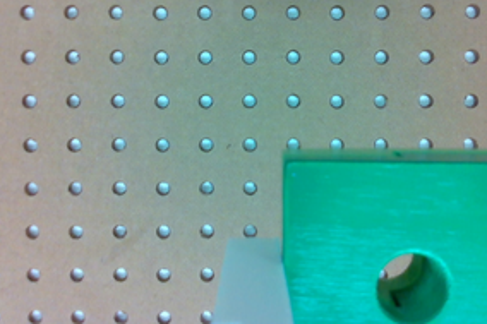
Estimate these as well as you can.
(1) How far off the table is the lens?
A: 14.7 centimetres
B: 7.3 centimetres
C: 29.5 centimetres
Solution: C
